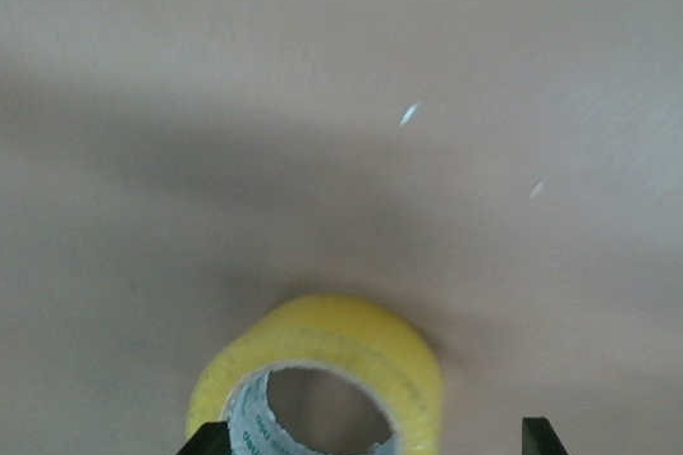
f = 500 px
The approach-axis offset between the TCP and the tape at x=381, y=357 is 3.2 cm.
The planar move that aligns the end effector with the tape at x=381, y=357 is 0.0 cm right and 1.4 cm up.
